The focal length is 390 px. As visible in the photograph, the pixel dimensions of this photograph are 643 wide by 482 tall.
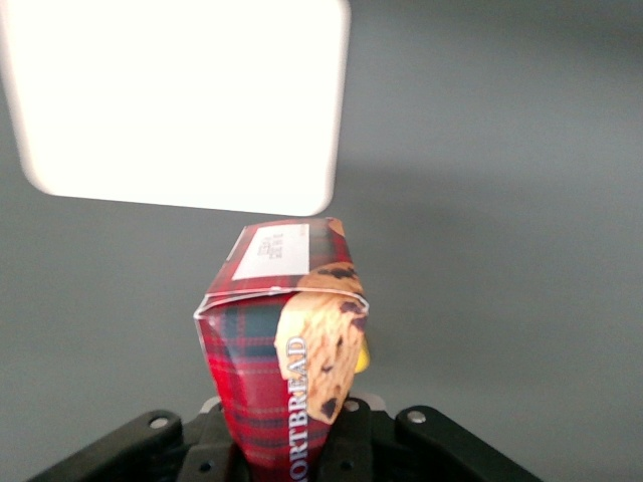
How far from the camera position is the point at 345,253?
0.110 metres

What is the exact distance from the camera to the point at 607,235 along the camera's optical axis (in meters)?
0.502

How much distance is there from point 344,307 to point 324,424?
0.103 feet

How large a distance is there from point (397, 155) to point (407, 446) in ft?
1.310

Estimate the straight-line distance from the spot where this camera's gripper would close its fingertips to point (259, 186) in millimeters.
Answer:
341

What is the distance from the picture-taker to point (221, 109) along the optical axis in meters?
0.447

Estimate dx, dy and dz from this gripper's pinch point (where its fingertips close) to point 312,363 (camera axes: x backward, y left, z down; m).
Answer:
(0.075, -0.010, -0.026)

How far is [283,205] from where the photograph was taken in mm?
483

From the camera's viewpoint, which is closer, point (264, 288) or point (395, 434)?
point (264, 288)

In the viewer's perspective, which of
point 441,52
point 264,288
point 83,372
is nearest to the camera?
point 264,288

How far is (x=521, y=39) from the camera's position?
1.421 ft

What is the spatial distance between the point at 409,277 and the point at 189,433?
0.428 metres

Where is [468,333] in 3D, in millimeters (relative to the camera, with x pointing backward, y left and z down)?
(-540, -201, 122)

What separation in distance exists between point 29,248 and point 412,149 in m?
0.488

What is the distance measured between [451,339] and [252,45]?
45.0cm

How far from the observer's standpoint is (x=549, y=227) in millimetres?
497

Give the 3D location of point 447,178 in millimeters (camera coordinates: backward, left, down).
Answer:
(-473, -150, -83)

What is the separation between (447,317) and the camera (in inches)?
20.91

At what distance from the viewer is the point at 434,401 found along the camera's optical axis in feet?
1.896

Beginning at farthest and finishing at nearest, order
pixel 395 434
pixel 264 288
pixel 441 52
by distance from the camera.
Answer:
pixel 441 52 → pixel 395 434 → pixel 264 288

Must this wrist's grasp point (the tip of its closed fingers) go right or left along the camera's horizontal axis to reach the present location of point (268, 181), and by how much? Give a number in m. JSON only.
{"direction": "left", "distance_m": 0.055}

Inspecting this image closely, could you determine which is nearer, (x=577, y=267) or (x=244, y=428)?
(x=244, y=428)

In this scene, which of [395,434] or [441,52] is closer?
[395,434]

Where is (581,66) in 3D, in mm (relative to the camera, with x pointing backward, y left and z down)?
(-443, -294, -206)

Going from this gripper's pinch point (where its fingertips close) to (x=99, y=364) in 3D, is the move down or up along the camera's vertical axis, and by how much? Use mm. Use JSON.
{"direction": "down", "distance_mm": 111}

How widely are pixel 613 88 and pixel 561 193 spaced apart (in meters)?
0.128

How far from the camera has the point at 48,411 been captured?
565mm
